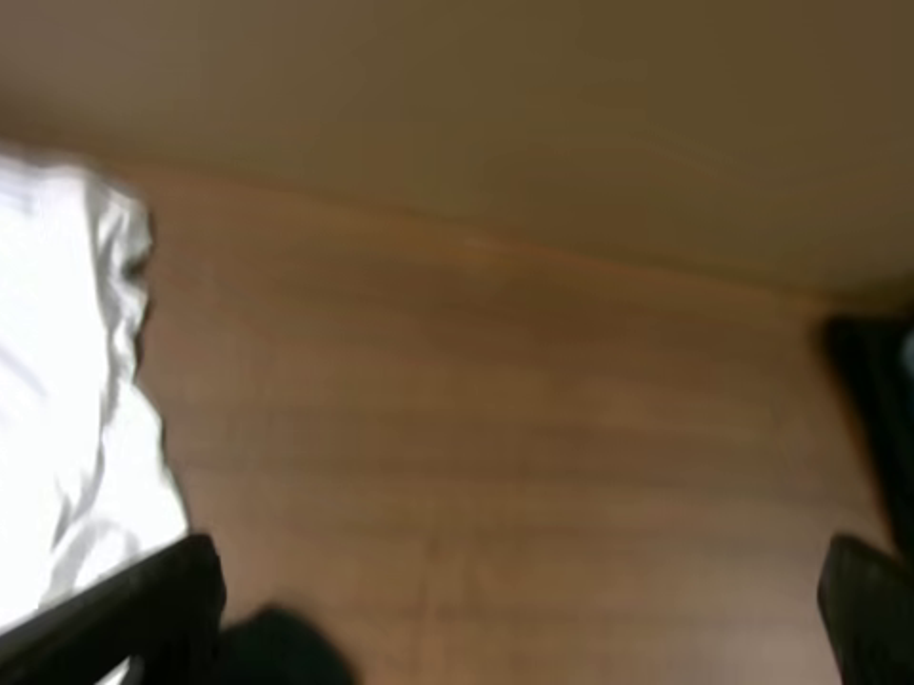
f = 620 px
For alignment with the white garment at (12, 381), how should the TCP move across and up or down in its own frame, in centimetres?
It's 33.0 centimetres to the left and 12.2 centimetres down.

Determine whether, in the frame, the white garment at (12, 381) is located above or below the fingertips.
The white garment at (12, 381) appears above the fingertips in the frame.

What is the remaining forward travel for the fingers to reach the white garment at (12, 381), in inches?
About 10.7 inches along the axis.

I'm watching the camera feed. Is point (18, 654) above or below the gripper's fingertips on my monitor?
Point (18, 654) appears below the gripper's fingertips in the picture.

